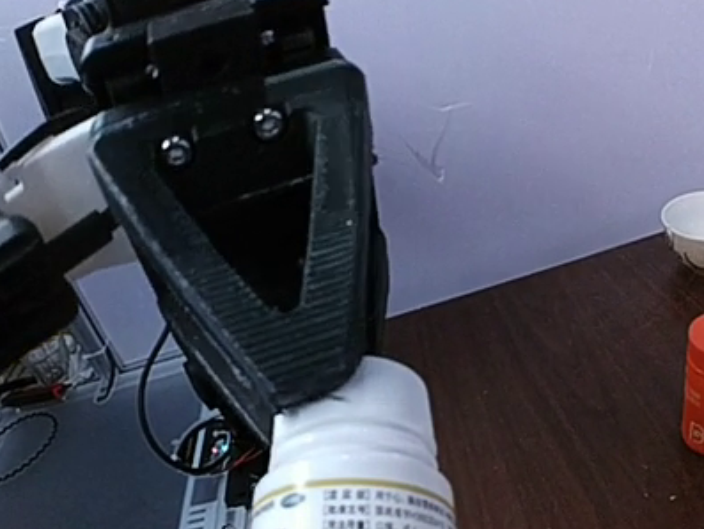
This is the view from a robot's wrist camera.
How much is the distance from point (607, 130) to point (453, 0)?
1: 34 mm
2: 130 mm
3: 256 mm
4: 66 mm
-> 3
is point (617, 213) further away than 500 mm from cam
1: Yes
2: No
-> 1
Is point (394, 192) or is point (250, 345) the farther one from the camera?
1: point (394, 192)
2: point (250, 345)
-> 1
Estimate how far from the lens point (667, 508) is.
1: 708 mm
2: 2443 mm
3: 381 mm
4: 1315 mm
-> 3
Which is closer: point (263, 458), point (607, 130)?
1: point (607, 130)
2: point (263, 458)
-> 2
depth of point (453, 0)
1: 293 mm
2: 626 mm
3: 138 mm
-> 2
